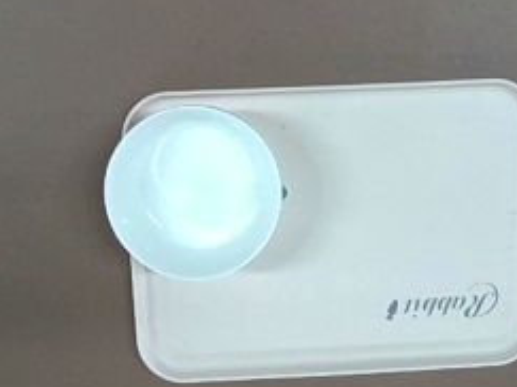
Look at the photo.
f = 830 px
The bowl @ (190, 179): how wide? Report lengths in centimeters.
Roughly 12.0 centimeters.
Please tell me the depth of the bowl @ (190, 179) as seen from the camera. Report lengths in centimeters.
Roughly 59.1 centimeters.
